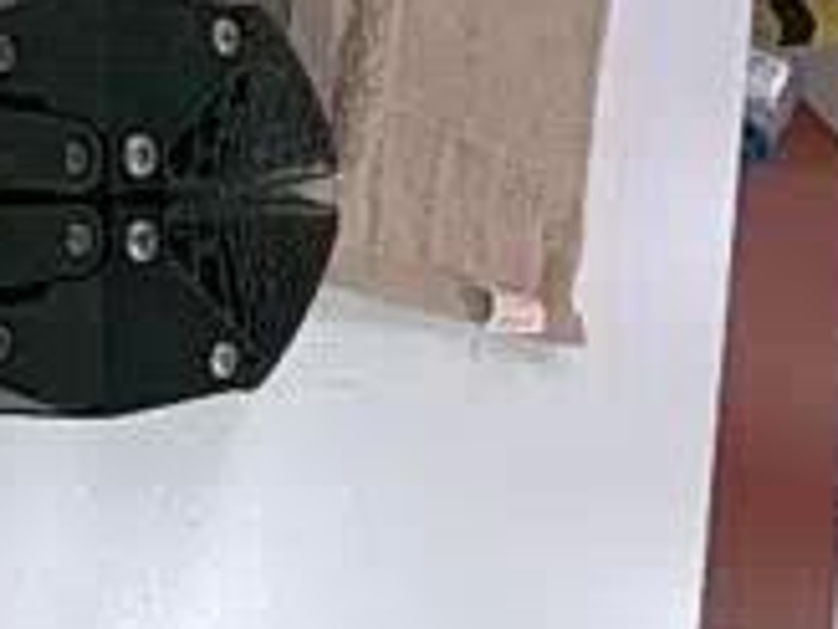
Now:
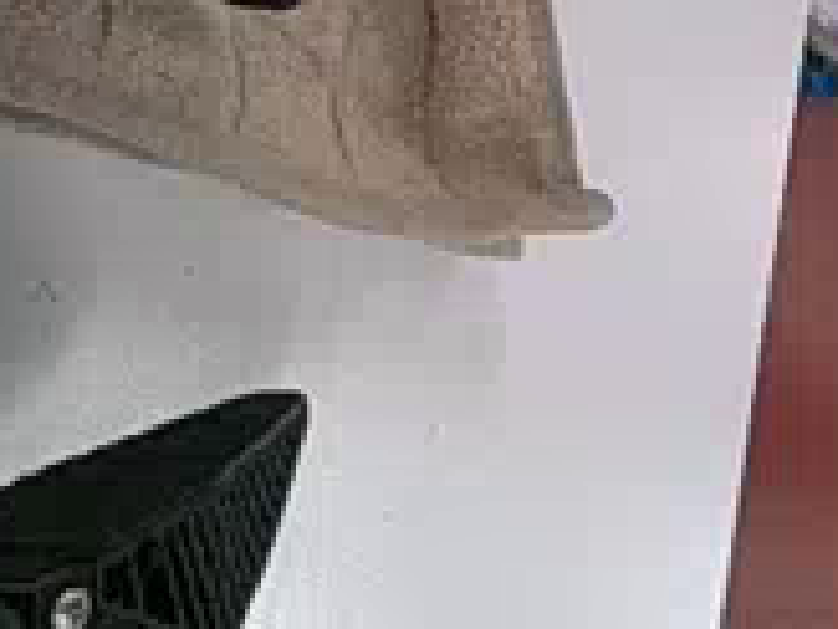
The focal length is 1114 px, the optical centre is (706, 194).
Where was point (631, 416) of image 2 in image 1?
[645, 377]
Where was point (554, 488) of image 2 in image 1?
[604, 416]
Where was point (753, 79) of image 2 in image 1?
[707, 160]
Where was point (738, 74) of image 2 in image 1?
[697, 158]
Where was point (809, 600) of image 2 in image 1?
out of view
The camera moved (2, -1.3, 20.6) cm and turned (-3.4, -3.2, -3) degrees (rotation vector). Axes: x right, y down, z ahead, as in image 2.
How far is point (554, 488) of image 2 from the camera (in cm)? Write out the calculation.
Match in image 1: (604, 416)
Lens distortion: small
Corrected for the turn = (604, 416) rotated by (3.4, 3.2, 3) degrees = (658, 343)
Disparity in y = 343 - 488 = -145 px
Pixels from centre = 343 - 194 = 149 px
Depth = (focal length * move down - pixels from centre * move ahead) / disparity = (1114 * (-1.3) - 149 * 20.6) / (-145) = (-1448.2 - 3069.4) / (-145) = -4517.6 / (-145) = 31.2 cm
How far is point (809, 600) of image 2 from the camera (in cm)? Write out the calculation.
Match in image 1: out of view, so can't triangulate
Depth by eye ~ 245.1 cm
